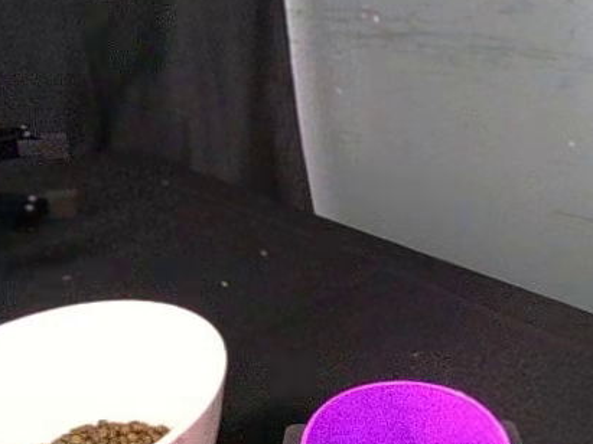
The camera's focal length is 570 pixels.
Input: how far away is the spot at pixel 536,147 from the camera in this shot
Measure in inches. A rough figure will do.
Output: 27 in
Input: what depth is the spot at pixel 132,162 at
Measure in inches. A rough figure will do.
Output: 34 in
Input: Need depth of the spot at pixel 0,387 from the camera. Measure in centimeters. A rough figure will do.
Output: 28 cm
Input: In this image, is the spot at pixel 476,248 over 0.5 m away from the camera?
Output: Yes
